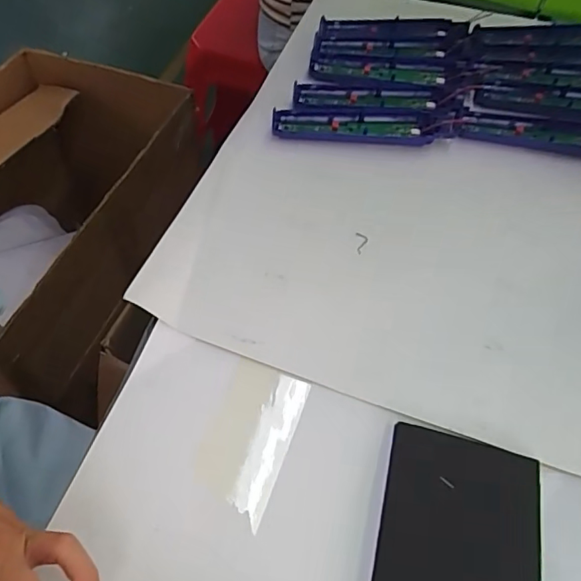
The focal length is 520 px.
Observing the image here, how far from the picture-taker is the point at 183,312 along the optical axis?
14.96 inches

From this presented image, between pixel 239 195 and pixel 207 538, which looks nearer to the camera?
pixel 207 538

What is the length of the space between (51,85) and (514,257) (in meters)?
0.92

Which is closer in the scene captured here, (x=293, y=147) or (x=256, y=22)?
(x=293, y=147)

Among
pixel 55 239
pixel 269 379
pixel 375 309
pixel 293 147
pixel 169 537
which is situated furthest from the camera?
pixel 55 239

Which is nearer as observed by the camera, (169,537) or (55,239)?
(169,537)

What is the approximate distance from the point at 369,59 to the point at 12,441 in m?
0.55

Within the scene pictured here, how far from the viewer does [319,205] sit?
1.556 feet

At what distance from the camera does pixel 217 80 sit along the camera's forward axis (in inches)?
47.89

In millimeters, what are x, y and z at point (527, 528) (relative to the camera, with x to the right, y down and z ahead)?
(211, 215, 481)

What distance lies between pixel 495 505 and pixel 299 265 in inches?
11.55

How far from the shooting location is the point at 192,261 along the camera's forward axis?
1.352 feet

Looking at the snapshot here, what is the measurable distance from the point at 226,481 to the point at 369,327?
0.527 ft

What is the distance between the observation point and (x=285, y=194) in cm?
48.0

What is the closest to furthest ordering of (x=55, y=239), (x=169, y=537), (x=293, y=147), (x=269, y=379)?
(x=169, y=537) → (x=269, y=379) → (x=293, y=147) → (x=55, y=239)

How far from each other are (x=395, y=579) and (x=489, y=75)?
53.3 centimetres

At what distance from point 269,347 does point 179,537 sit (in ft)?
0.47

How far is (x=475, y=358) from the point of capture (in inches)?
15.70

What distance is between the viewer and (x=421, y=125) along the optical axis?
538mm

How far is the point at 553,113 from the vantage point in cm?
58.6

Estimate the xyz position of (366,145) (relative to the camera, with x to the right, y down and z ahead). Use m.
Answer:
(0.071, -0.140, 0.526)

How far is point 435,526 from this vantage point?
50.4 cm

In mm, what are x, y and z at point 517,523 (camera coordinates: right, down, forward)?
(203, 213, 486)
